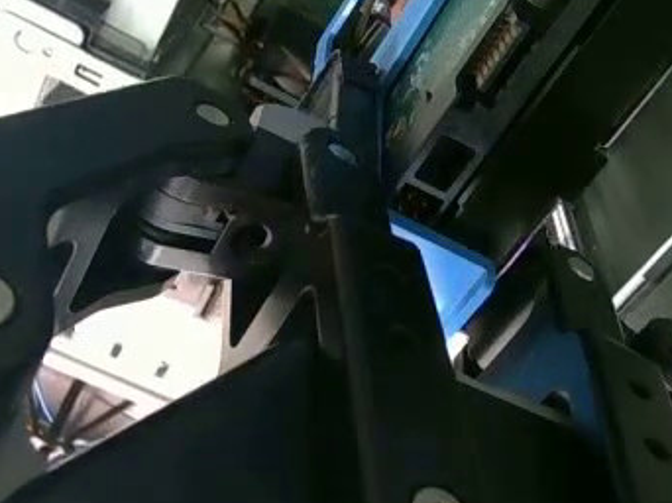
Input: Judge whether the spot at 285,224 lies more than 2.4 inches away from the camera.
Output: Yes
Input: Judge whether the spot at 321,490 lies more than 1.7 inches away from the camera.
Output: Yes
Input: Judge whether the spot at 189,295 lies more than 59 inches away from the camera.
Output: No
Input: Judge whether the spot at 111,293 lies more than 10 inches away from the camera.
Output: No
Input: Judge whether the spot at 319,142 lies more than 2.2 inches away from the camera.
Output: Yes
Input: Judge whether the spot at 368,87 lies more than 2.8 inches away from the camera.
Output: Yes
